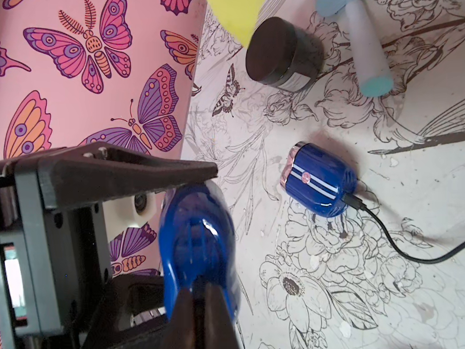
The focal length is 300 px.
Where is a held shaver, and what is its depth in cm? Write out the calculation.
Location: (200, 242)
Edges: (160, 256), (235, 250)
Size in pixels = sqrt((235 - 160)^2 + (256 - 250)^2) = 75 px
Real size: about 2.8 cm
Distance = focal length * real size / size in pixels = 300 * 2.8 / 75 = 11.2 cm
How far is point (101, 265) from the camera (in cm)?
17.4
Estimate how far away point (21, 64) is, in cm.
56.7
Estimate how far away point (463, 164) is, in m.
0.213
